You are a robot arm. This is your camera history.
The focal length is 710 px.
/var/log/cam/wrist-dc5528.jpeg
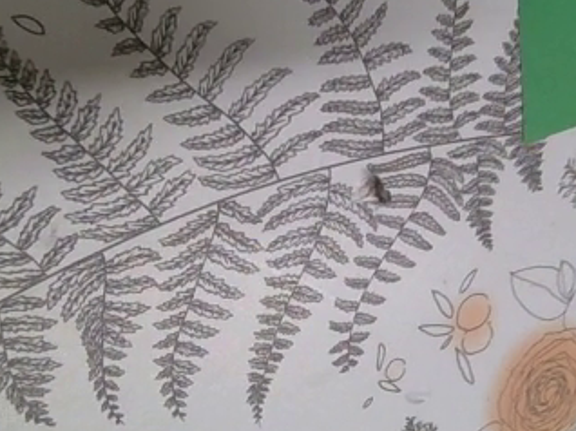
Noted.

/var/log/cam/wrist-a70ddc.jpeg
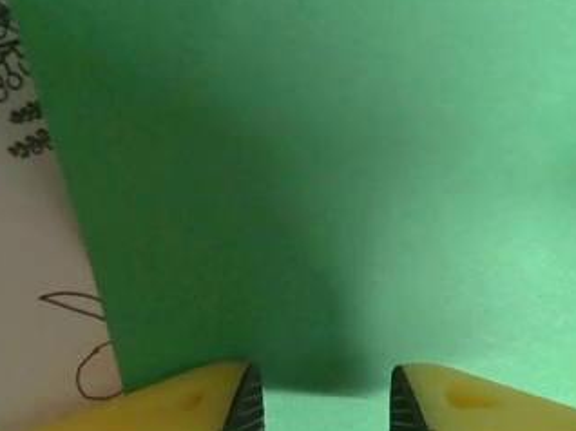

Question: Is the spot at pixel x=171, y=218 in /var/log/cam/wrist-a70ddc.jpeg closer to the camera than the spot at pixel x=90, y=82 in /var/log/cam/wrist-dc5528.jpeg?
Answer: Yes.

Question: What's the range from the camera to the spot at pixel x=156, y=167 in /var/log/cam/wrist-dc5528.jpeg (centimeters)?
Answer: 13.0

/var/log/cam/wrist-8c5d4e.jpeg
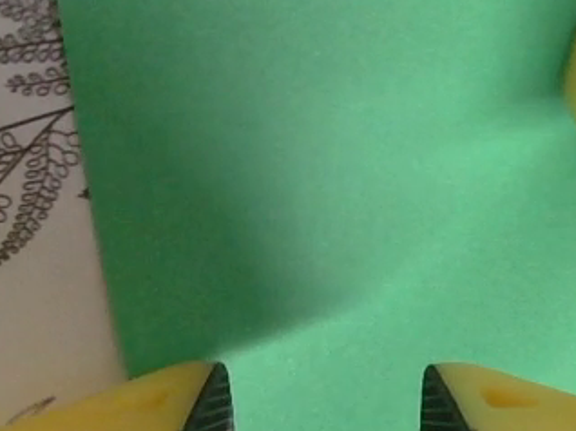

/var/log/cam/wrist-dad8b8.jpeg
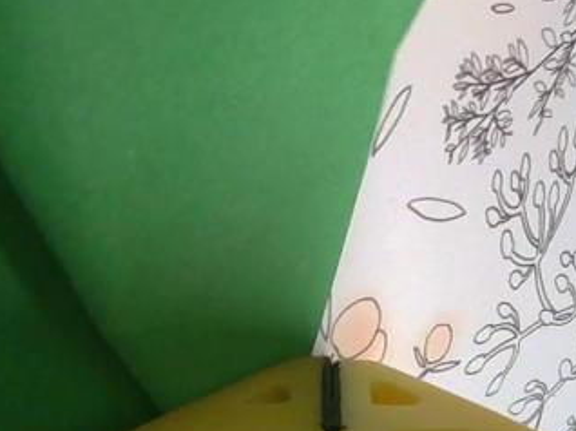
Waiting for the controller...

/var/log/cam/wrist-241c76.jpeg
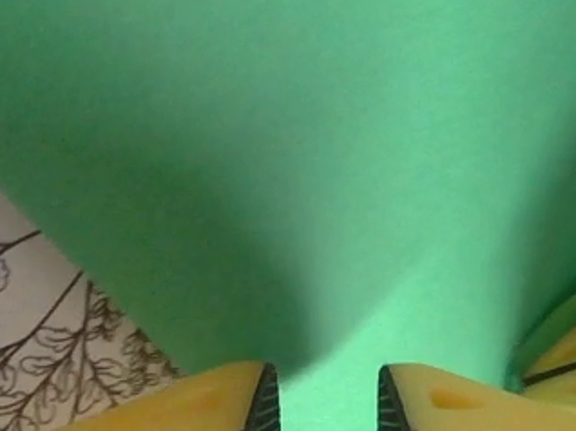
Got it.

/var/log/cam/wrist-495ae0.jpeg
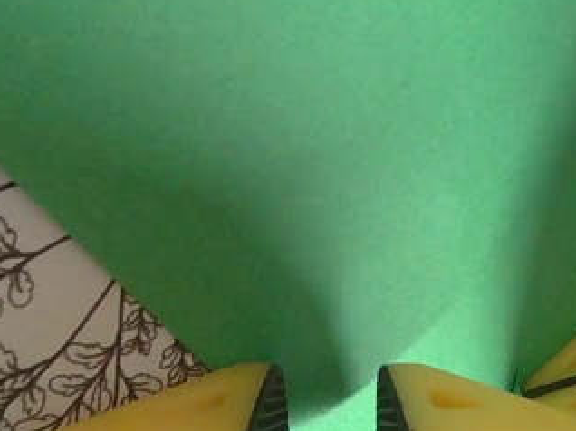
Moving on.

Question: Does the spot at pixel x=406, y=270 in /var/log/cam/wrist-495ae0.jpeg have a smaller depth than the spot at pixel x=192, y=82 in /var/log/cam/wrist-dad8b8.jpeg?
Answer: No.

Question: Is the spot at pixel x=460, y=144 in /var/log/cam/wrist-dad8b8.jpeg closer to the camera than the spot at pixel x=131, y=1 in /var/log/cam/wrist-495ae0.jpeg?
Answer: No.

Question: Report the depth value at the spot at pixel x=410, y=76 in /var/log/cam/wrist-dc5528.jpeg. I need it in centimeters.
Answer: 14.7

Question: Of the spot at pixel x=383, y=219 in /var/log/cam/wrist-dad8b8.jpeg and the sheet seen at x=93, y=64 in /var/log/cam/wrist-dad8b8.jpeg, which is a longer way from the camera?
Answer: spot at pixel x=383, y=219 in /var/log/cam/wrist-dad8b8.jpeg

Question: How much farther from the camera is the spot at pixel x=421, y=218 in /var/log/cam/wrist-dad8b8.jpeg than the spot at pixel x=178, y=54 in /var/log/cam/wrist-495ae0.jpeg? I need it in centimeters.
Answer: 3.0

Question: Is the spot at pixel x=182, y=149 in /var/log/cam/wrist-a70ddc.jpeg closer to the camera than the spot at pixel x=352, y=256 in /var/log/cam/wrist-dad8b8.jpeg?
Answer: Yes.

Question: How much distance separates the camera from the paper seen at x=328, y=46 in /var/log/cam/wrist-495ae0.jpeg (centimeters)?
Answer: 8.5

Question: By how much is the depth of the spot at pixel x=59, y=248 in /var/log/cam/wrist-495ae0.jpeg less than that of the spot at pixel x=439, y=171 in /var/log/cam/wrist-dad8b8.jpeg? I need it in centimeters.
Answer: 2.8

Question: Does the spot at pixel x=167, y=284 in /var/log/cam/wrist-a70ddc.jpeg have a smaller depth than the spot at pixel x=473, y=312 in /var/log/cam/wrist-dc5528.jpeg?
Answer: Yes.

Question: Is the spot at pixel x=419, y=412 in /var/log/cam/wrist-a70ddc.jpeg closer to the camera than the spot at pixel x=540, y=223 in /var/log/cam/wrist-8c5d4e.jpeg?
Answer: Yes.

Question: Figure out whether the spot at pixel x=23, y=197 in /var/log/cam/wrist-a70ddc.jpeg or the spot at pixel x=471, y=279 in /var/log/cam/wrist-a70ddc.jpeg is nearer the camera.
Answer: spot at pixel x=23, y=197 in /var/log/cam/wrist-a70ddc.jpeg

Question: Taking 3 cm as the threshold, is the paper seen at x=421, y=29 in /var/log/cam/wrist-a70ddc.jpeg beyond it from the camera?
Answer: Yes.

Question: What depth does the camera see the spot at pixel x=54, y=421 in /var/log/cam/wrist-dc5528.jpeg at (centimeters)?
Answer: 13.8

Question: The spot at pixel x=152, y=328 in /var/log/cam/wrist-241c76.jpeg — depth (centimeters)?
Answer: 9.0

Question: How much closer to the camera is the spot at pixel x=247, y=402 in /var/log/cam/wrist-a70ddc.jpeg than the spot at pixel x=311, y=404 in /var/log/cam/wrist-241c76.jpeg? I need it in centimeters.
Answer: 2.1

